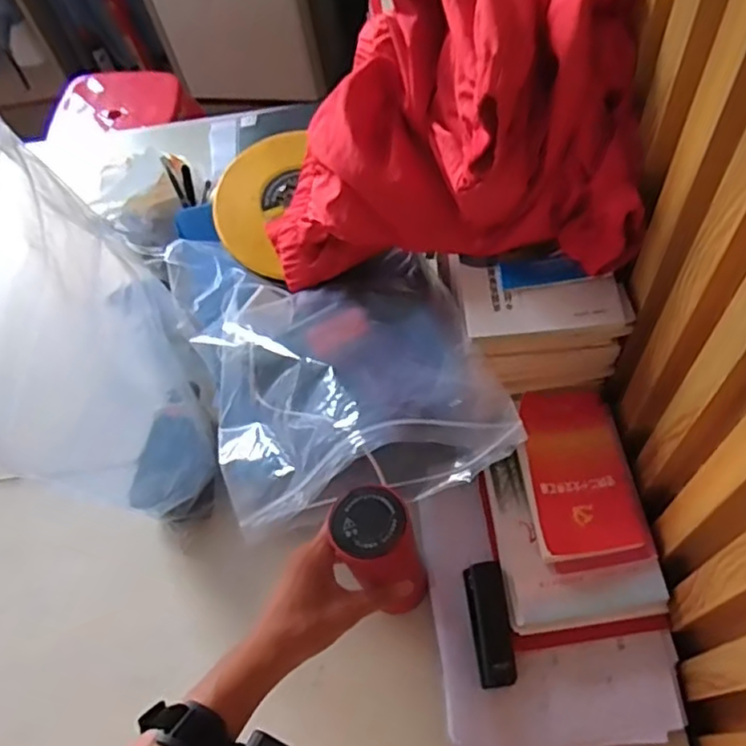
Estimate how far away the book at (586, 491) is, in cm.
64.7
